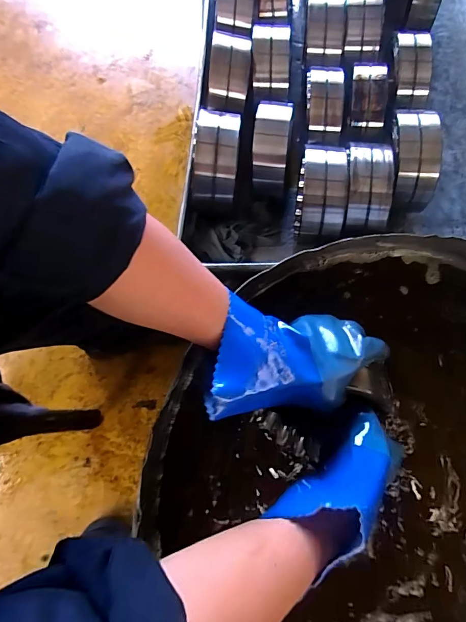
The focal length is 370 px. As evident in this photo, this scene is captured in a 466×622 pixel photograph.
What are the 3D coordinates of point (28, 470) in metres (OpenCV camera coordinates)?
(-0.349, 0.271, 0.768)

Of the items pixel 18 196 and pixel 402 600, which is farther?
pixel 402 600

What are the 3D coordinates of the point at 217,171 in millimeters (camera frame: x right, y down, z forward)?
(-18, -228, 582)

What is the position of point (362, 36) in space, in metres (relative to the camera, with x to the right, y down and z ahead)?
(0.234, -0.495, 0.584)

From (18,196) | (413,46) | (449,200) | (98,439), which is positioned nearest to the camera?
(18,196)

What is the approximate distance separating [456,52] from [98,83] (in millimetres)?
826

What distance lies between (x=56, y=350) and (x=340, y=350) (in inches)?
24.02

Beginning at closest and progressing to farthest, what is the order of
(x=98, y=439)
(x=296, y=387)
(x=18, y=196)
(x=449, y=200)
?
(x=18, y=196)
(x=296, y=387)
(x=449, y=200)
(x=98, y=439)

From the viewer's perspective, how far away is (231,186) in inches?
23.12

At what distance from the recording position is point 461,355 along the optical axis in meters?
0.435

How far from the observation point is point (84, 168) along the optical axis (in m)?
0.247

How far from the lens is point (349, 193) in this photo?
0.539 metres

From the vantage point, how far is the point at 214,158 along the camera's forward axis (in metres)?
0.581

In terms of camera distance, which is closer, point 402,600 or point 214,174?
point 402,600

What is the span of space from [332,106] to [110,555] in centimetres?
62.6

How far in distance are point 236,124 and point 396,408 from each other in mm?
466

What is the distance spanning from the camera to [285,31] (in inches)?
22.13

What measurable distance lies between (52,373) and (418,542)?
0.676 m

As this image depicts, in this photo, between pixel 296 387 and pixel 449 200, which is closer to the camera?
pixel 296 387

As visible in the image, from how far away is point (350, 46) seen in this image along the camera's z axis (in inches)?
23.54

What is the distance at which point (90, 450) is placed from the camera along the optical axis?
2.499 feet

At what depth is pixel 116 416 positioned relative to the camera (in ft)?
2.538

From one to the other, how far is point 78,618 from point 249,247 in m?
0.521
